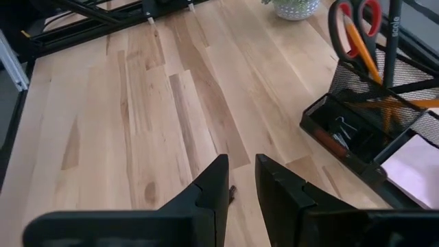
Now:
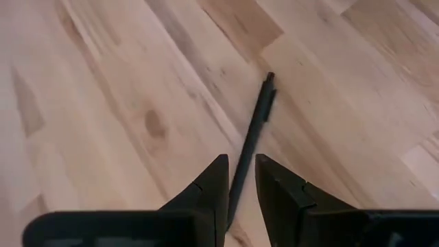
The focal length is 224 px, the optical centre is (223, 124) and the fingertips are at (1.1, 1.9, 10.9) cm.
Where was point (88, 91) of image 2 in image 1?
[117, 154]
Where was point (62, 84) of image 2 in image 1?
[102, 143]
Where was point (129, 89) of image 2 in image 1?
[144, 162]
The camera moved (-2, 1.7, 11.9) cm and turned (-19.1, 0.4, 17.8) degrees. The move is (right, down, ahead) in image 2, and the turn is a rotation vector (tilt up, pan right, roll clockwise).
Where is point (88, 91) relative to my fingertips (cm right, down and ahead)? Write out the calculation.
Same point in image 1: (117, 154)
Lens distortion: small
Without the rotation = (117, 154) rotated by (19.1, -0.4, -17.8) degrees = (119, 111)
Shift in x = 119 - 88 = 31 px
Pixels from centre = 119 - 223 = -104 px
Depth = (focal length * move right - pixels from centre * move ahead) / shift = (224 * (-2) - (-104) * 11.9) / 31 = (-448 - (-1237.6)) / 31 = 789.6 / 31 = 25.5 cm
Right of the camera ~ -15.6 cm
Down from the camera ~ -3.7 cm
Offset = (right, down, depth) - fingertips = (-15.6, -3.7, 25.5) - (1.1, 1.9, 10.9) = (-16.7, -5.6, 14.6) cm
Between the fingers? no
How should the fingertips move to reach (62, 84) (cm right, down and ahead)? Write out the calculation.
Same point in image 1: (102, 143)
Lens distortion: small
Without the rotation = (102, 143) rotated by (19.1, -0.4, -17.8) degrees = (100, 106)
Shift in x = 100 - 62 = 38 px
Pixels from centre = 100 - 223 = -123 px
Depth = (focal length * move right - pixels from centre * move ahead) / shift = (224 * (-2) - (-123) * 11.9) / 38 = (-448 - (-1463.7)) / 38 = 1015.7 / 38 = 26.7 cm
Right of the camera ~ -19.5 cm
Down from the camera ~ -4.7 cm
Offset = (right, down, depth) - fingertips = (-19.5, -4.7, 26.7) - (1.1, 1.9, 10.9) = (-20.6, -6.6, 15.8) cm
Between the fingers? no
